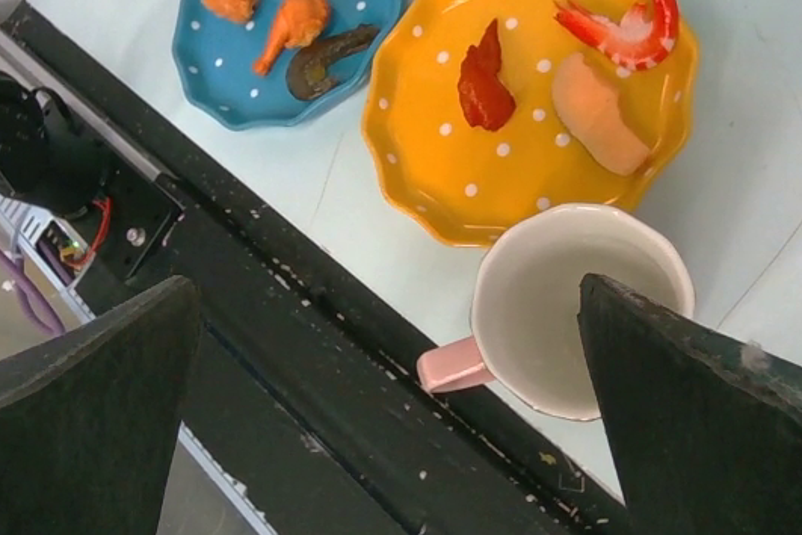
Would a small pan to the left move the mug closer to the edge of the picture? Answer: Yes.
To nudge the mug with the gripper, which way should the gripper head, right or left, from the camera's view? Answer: Right.
